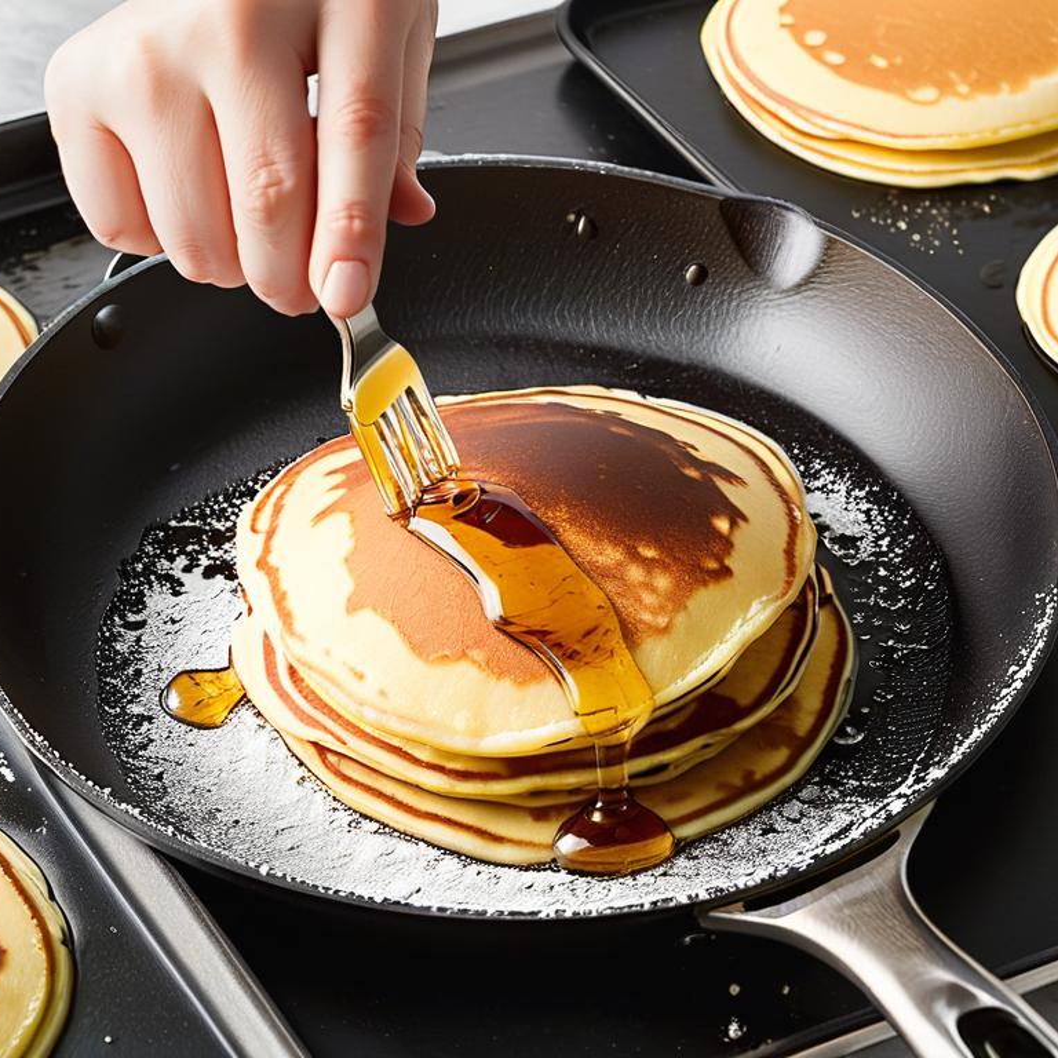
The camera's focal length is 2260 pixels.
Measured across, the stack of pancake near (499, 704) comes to fifteen centimetres.
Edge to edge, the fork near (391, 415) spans two centimetres.
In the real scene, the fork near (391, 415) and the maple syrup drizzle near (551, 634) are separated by six centimetres, point to point.
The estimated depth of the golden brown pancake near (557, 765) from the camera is fifty-three centimetres.
